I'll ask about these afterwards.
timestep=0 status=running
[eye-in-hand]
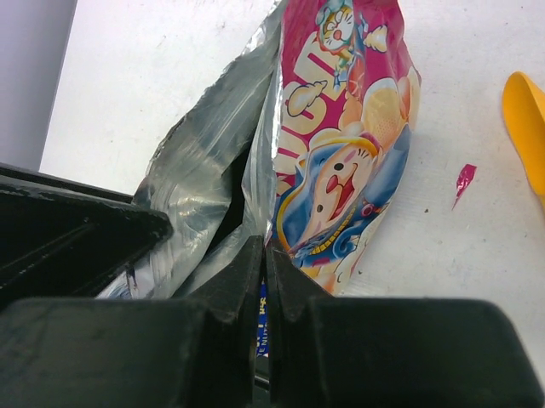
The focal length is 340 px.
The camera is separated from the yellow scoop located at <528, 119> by 31.8 cm.
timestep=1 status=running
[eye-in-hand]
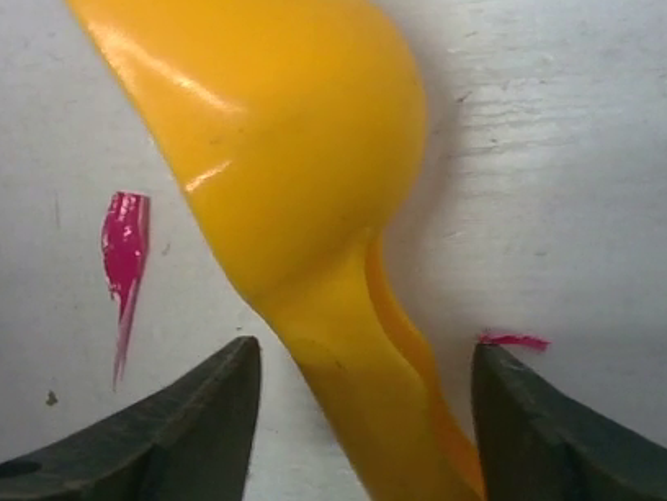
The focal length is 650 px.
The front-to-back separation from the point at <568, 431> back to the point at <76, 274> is 9.8 cm.
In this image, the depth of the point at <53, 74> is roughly 18.3 cm.
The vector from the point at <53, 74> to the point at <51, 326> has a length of 7.1 cm.
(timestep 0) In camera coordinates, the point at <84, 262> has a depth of 12.7 cm.
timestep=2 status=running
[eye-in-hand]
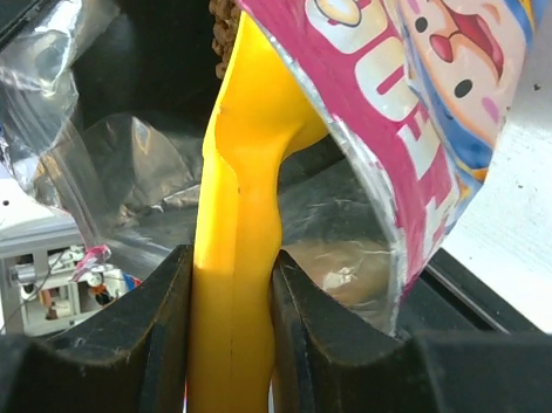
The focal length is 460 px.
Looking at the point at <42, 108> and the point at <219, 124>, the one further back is the point at <42, 108>.
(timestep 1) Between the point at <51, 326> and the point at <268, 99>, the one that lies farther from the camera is the point at <51, 326>.
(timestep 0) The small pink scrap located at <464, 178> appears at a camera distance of 36.9 cm.
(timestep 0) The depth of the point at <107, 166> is 52.7 cm.
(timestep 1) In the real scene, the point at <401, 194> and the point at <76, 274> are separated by 11.2 cm, point to point.
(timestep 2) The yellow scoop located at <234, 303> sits 11.7 cm from the camera.
